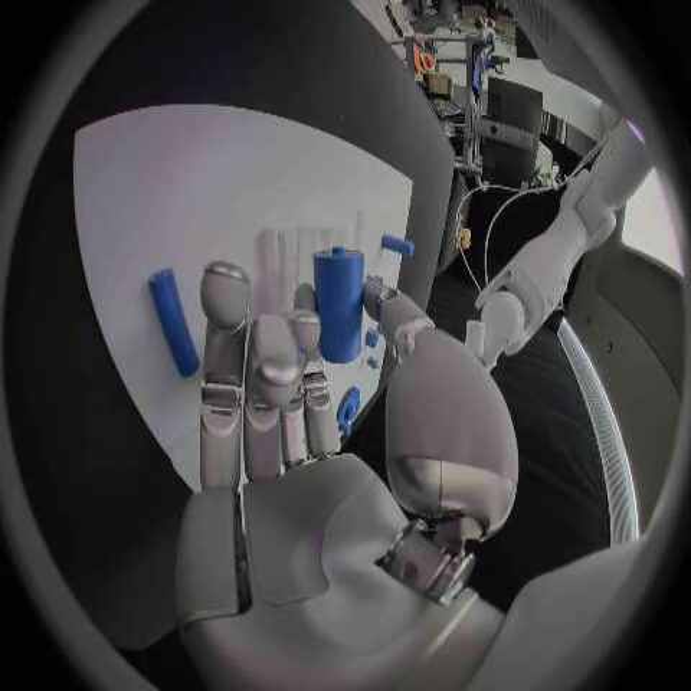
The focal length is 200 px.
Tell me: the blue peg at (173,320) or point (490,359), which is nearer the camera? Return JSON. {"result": "blue peg at (173,320)"}
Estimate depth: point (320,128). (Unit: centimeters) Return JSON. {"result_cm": 12.2}
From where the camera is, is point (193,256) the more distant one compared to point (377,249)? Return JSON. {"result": false}
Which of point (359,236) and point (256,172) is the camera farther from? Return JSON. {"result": "point (359,236)"}
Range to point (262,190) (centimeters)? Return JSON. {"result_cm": 11.0}
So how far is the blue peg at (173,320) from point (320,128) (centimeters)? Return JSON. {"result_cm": 15.8}
